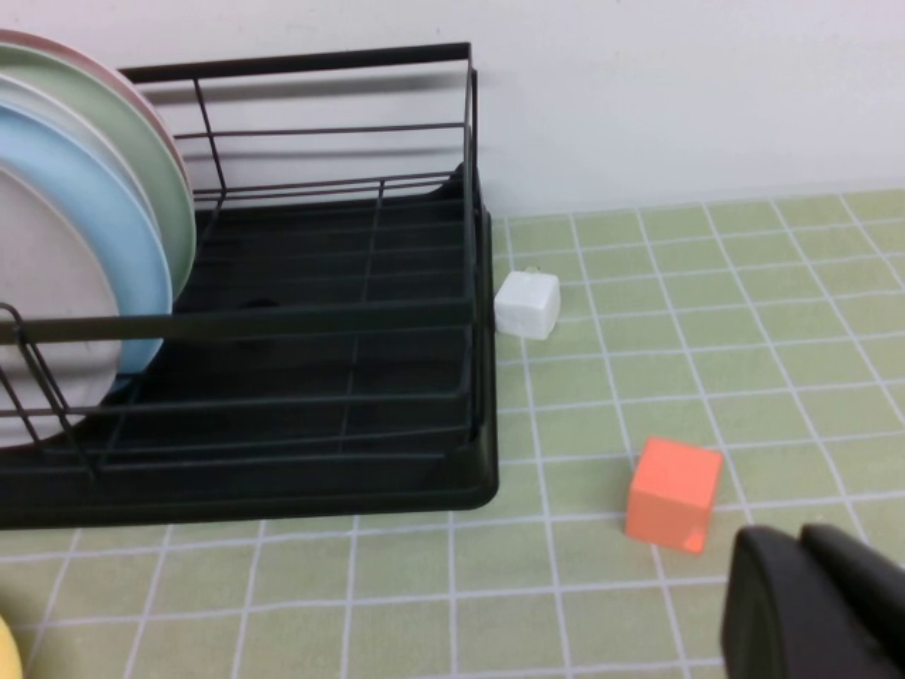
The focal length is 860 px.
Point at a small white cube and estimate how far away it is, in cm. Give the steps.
Position in the image: (528, 303)
Endpoints: (493, 300), (559, 308)
Apparent size = √((559 − 493)² + (308 − 300)²) = 66 px
Actual size ≈ 4.7 cm
Depth = focal length × actual size ÷ apparent size = 860 × 4.7 ÷ 66 = 61.2 cm
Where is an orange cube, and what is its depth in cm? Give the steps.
Position in the image: (673, 491)
Endpoints: (659, 545), (684, 444)
Apparent size = √((684 − 659)² + (545 − 444)²) = 104 px
Actual size ≈ 5.3 cm
Depth = focal length × actual size ÷ apparent size = 860 × 5.3 ÷ 104 = 43.8 cm
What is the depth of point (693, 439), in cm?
49.6
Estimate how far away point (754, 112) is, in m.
0.680
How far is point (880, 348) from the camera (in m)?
0.546
